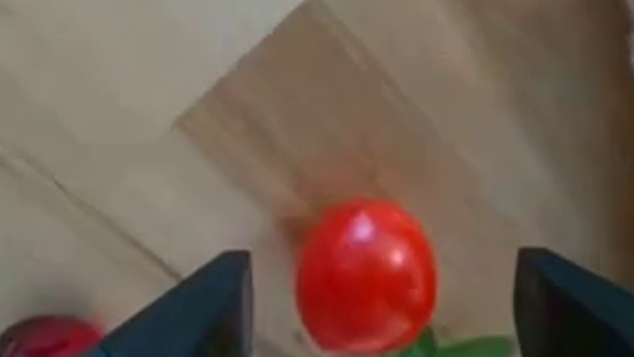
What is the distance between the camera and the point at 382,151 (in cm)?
13.1

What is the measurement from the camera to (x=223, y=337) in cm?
8.6

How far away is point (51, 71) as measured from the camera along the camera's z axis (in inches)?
4.60

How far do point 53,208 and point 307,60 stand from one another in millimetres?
50

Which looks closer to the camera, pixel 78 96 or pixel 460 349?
pixel 78 96

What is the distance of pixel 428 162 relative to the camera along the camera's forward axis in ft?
0.437

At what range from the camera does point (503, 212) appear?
0.457 ft

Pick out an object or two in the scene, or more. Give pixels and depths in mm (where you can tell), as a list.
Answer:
- small red tomato (364, 264): 122 mm
- dark red berry (37, 355)

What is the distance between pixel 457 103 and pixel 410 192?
0.018 meters

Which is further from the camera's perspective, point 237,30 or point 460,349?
point 460,349

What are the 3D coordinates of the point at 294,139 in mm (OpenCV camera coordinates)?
(-4, -7, 127)

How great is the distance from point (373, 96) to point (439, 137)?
1.5cm

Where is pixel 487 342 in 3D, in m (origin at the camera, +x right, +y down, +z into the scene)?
(0.034, 0.033, 0.149)

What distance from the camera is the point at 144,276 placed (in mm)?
132

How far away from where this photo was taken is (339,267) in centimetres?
12.3

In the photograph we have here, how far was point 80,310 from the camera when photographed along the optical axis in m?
0.133
